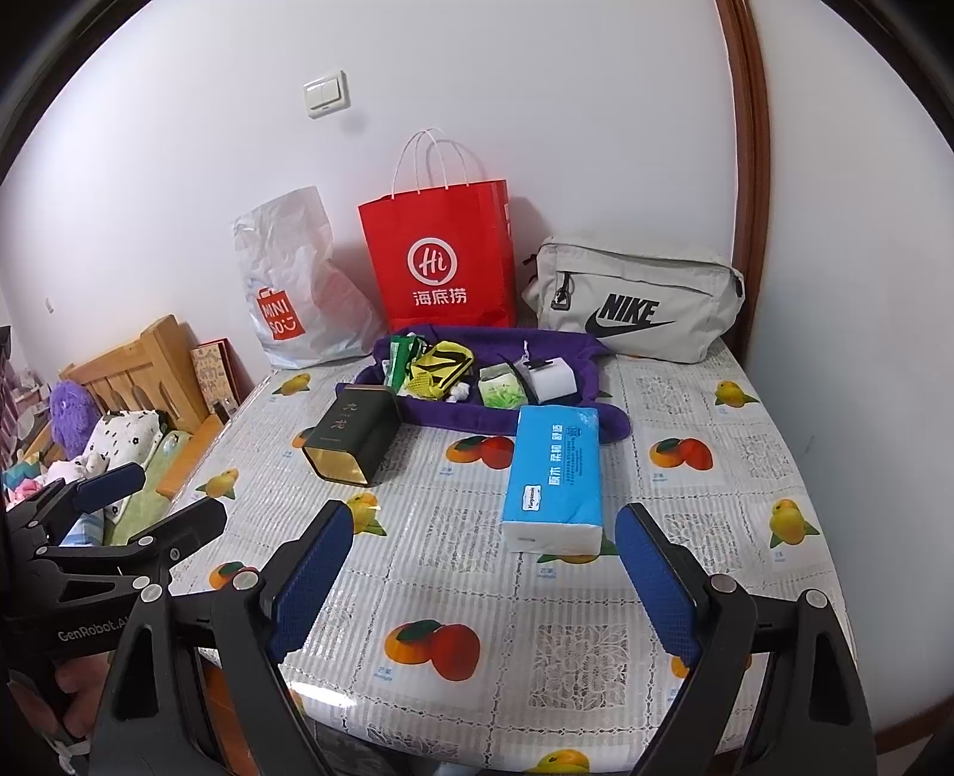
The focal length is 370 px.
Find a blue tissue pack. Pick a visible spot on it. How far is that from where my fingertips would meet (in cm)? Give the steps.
Where the fingertips would meet: pixel (487, 507), depth: about 12.9 cm
Blue tissue pack: pixel (551, 505), depth: about 30.5 cm
Ahead = object depth - fingertip depth = 30.5 - 12.9 = 17.6 cm
Right of the fingertips: about 5.7 cm
Down from the fingertips: about 4.9 cm
Total distance = sqrt(ahead^2 + right^2 + down^2) = sqrt(17.6^2 + 5.7^2 + 4.9^2) = 19.1 cm
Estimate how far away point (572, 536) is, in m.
0.303
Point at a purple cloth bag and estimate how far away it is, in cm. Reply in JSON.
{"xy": [492, 346], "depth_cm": 61.6}
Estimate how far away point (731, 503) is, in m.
0.332
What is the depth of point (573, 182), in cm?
57.2
